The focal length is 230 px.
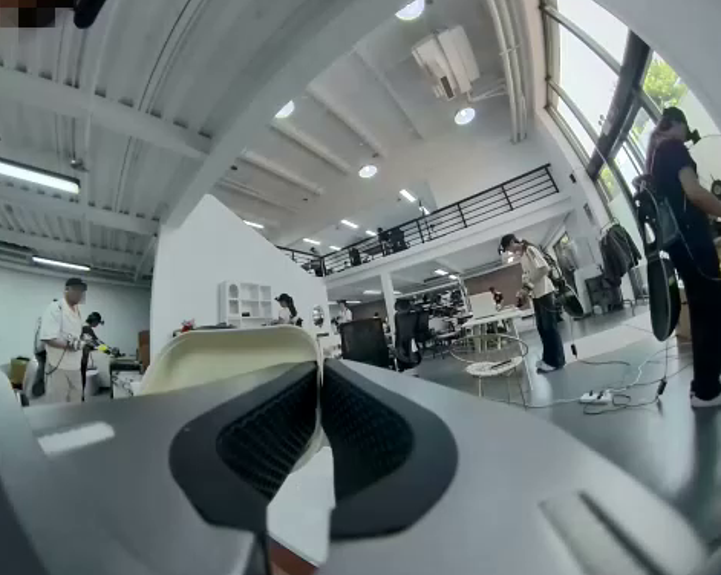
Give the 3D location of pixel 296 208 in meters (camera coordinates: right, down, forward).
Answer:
(-2.440, -3.010, 8.291)

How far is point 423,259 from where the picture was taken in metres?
5.92

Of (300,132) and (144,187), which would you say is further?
(300,132)

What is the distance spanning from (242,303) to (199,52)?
3499 millimetres

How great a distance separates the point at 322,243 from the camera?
9.59m

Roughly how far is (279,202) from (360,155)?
10.564 feet

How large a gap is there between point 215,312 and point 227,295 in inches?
13.35

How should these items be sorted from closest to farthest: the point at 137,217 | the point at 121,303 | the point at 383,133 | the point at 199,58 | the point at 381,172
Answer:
1. the point at 199,58
2. the point at 137,217
3. the point at 121,303
4. the point at 383,133
5. the point at 381,172

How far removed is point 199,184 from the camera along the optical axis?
1619mm

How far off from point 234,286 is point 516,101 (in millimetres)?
6514

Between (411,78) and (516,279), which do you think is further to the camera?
(516,279)

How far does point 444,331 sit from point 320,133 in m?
5.50

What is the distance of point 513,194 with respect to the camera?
489.0 cm

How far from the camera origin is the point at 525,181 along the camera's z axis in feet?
15.40

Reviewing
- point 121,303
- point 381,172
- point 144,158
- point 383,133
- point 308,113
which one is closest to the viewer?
point 144,158

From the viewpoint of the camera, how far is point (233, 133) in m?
1.22

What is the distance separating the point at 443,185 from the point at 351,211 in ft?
9.74

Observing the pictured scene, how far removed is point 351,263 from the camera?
24.451 feet

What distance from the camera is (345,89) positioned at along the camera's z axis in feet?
12.94

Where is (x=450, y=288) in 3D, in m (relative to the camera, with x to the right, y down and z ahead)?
(2.297, 0.056, 5.888)

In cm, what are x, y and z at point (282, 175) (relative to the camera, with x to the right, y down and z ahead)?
(-223.8, -327.1, 597.9)

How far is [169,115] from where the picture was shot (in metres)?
1.06

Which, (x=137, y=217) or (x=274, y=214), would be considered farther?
(x=274, y=214)
